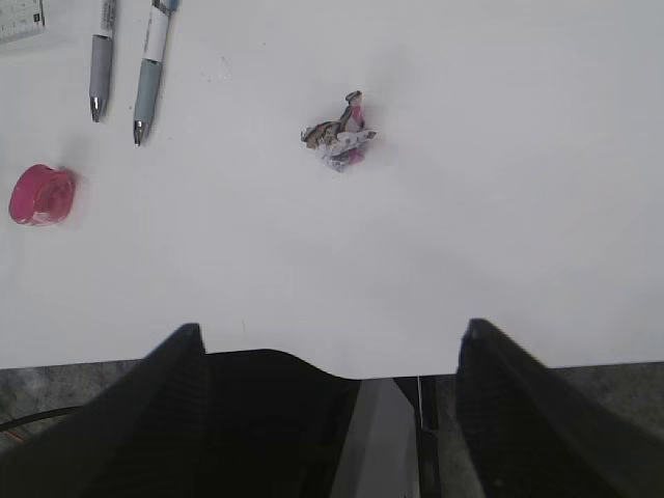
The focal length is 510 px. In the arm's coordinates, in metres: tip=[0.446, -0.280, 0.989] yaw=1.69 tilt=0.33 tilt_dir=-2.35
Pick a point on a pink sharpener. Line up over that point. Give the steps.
Pink sharpener: pixel (42, 193)
Spot straight below the gripper: (391, 214)
Gap right in the picture ≈ -0.224 m
Gap up in the picture ≈ 0.012 m
Picture right, in the arm's axes = (cos(yaw), sin(yaw)) = (cos(1.69), sin(1.69)) = (-0.119, 0.993)
Picture up, in the arm's axes = (-sin(yaw), cos(yaw)) = (-0.993, -0.119)
Move = gap right × picture right + gap up × picture up = -0.224 × (-0.119, 0.993) + 0.012 × (-0.993, -0.119) = (0.015, -0.224) m
New position = tip + move = (0.446, -0.280) + (0.015, -0.224) = (0.461, -0.504) m
Distance to move = √(0.015² + (-0.224)²) = 0.225 m
Lined up to begin with (within 0.02 m)? 0.225 ≥ 0.02, so no
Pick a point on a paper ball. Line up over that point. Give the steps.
Paper ball: pixel (338, 133)
Spot straight below the gripper: (391, 214)
Gap right in the picture ≈ -0.025 m
Gap up in the picture ≈ 0.049 m
Picture right, in the arm's axes = (cos(yaw), sin(yaw)) = (cos(1.69), sin(1.69)) = (-0.119, 0.993)
Picture up, in the arm's axes = (-sin(yaw), cos(yaw)) = (-0.993, -0.119)
Move = gap right × picture right + gap up × picture up = -0.025 × (-0.119, 0.993) + 0.049 × (-0.993, -0.119) = (-0.046, -0.031) m
New position = tip + move = (0.446, -0.280) + (-0.046, -0.031) = (0.400, -0.311) m
Distance to move = √((-0.046)² + (-0.031)²) = 0.055 m
Lined up to begin with (within 0.02 m)? 0.055 ≥ 0.02, so no
